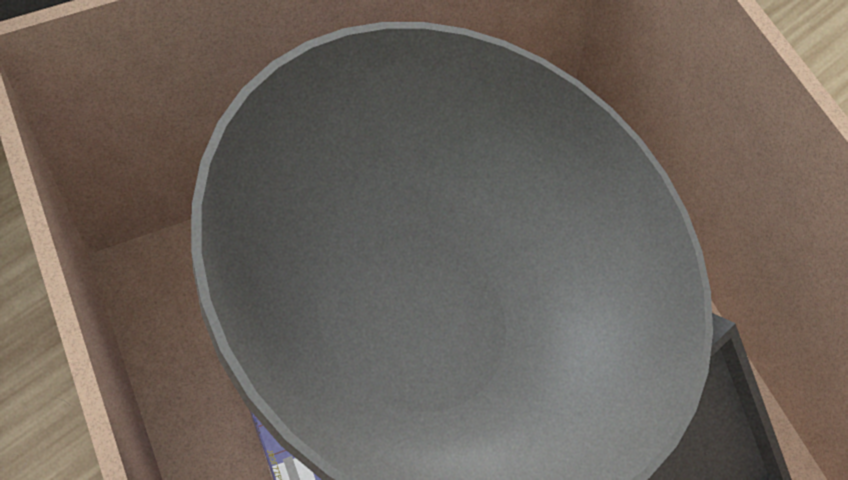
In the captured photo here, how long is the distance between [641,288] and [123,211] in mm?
276

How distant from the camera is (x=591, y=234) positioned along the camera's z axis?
45.1 cm

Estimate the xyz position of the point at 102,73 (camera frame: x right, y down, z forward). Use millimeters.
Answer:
(-139, -72, 491)

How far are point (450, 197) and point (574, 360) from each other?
8.2 centimetres

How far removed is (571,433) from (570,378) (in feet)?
0.09

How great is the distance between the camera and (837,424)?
0.51 metres

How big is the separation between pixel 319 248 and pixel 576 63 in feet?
0.86

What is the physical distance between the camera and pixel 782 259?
503 mm

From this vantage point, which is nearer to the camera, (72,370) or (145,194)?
(72,370)

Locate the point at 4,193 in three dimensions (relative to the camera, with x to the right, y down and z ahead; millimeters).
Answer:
(-228, -25, 614)

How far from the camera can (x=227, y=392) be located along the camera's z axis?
21.73 inches

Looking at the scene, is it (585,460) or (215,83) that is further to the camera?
(215,83)

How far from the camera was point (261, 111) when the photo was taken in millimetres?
398

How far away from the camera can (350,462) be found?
1.242ft

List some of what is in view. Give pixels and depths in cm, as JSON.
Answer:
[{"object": "bowl", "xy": [448, 265], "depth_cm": 44.7}]

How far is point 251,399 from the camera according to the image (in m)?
0.33

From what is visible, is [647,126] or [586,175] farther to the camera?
[647,126]

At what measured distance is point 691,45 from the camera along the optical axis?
514 millimetres
